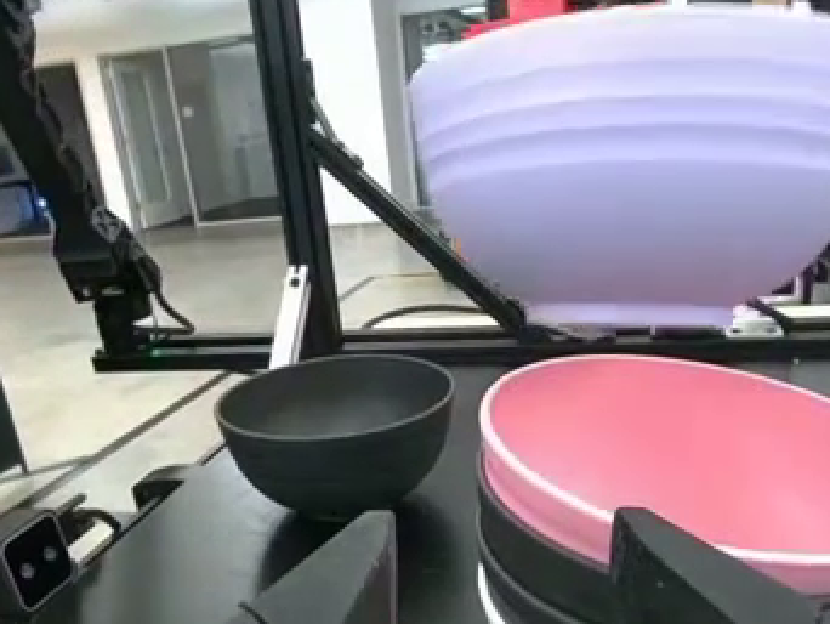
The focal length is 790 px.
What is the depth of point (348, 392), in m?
0.549
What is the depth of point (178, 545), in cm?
48.2
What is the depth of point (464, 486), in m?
0.513
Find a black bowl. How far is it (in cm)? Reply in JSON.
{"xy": [350, 401], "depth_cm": 54.7}
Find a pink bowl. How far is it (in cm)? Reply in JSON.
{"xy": [695, 440], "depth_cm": 32.2}
